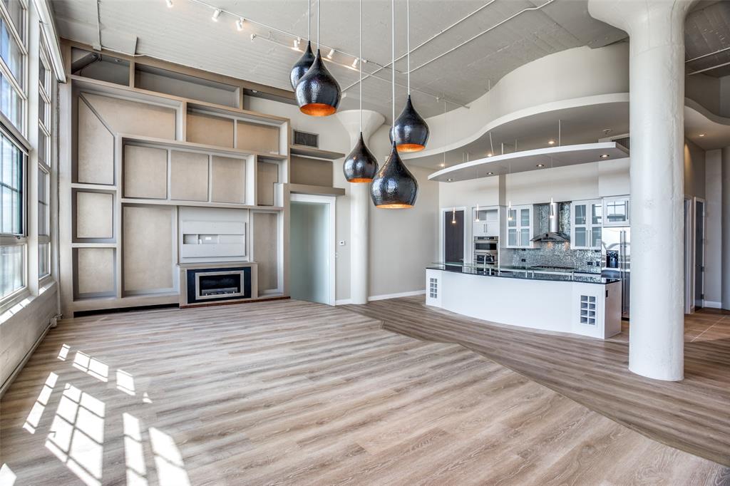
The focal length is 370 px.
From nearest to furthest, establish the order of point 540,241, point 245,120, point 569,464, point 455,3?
1. point 569,464
2. point 455,3
3. point 245,120
4. point 540,241

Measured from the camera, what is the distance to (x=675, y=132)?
3.65 m

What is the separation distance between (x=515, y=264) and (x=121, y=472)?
8382 mm

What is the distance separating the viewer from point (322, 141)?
7.88 m

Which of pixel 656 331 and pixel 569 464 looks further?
pixel 656 331

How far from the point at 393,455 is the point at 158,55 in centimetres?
642

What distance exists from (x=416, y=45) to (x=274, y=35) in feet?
6.82

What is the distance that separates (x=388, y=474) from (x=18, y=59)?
4.84 m

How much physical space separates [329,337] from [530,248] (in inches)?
239

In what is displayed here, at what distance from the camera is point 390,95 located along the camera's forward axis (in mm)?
7176

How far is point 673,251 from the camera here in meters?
3.67

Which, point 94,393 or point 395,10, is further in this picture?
point 395,10

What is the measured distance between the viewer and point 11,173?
11.0 feet

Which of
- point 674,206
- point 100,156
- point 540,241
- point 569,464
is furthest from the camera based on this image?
point 540,241

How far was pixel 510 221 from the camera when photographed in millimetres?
8695

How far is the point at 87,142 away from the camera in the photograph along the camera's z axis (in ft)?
17.8

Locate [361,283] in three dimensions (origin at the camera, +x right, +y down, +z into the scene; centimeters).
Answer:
(-9, 93, 828)

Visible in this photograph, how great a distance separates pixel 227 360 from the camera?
3277 mm

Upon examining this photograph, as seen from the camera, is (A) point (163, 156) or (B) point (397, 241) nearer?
(A) point (163, 156)

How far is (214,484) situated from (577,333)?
5.39m

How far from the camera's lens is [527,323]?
19.5ft

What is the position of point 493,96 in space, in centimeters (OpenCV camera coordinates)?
(240, -274, 684)

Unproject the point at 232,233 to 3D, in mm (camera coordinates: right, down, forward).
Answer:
(-2380, -173, 6594)
